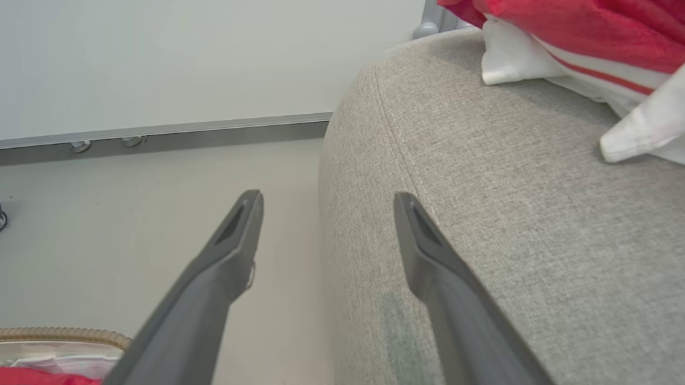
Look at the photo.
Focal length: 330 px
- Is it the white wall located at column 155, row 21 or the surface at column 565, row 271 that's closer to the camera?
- the surface at column 565, row 271
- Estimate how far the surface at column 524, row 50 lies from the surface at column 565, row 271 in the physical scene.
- 122mm
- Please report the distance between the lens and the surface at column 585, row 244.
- 133mm
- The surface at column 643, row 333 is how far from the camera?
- 112mm
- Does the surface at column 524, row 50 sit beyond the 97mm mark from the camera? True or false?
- true
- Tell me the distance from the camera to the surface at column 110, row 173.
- 596mm
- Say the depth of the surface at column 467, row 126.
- 183mm
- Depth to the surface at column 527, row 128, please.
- 173mm
